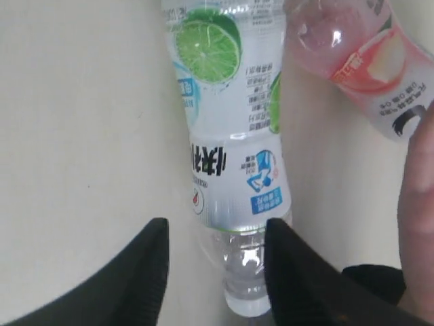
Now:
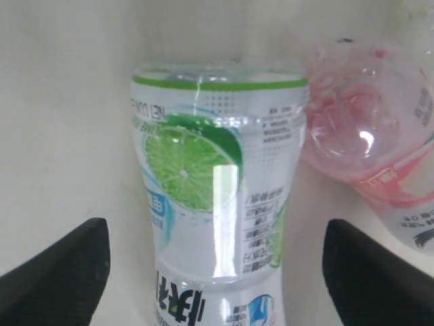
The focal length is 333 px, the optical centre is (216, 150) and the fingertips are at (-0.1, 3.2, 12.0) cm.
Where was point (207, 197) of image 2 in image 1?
[220, 71]
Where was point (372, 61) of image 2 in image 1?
out of view
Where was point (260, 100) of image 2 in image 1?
out of view
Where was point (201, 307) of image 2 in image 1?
[223, 159]
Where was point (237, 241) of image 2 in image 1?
[243, 104]
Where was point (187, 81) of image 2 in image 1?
out of view
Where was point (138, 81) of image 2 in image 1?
out of view
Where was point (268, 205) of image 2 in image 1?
[262, 77]
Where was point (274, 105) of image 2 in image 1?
out of view
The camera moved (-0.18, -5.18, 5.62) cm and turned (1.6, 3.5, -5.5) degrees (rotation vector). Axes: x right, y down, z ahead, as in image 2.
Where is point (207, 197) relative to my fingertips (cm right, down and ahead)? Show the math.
Same point in image 1: (220, 71)
Lens distortion: small
Without the rotation = (220, 71) rotated by (-1.6, -3.5, 5.5) degrees = (207, 80)
Parallax in y = 80 - 197 = -117 px
Pixels from centre = 80 - 150 = -70 px
Depth = (focal length * move down - pixels from centre * move ahead) / parallax = (333 * (-5.18) - (-70) * 5.62) / (-117) = (-1724.94 - (-393.4)) / (-117) = -1331.54 / (-117) = 11.4 cm
Right of the camera = (x - centre x) * depth / focal length = (207 - 216) * 11.4 / 333 = -0.3 cm
Down from the camera = (y - centre y) * depth / focal length = (197 - 150) * 11.4 / 333 = 1.6 cm
From the fingertips = (right, down, depth) - fingertips = (-0.3, 1.6, 11.4) - (-0.1, 3.2, 12.0) = (-0.2, -1.6, -0.6) cm
Would closing now pinch that exact spot? maybe
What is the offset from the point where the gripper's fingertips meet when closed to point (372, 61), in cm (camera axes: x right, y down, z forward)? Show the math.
Same point in image 1: out of view, so can't triangulate
Depth ≈ 14.8 cm
Right of the camera = (x - centre x) * depth / focal length = (372 - 216) * 14.8 / 333 = 6.9 cm
Down from the camera = (y - centre y) * depth / focal length = (61 - 150) * 14.8 / 333 = -4.0 cm
From the fingertips = (right, down, depth) - fingertips = (6.9, -4.0, 14.8) - (-0.1, 3.2, 12.0) = (7.0, -7.2, 2.8) cm
Would closing now pinch that exact spot? no
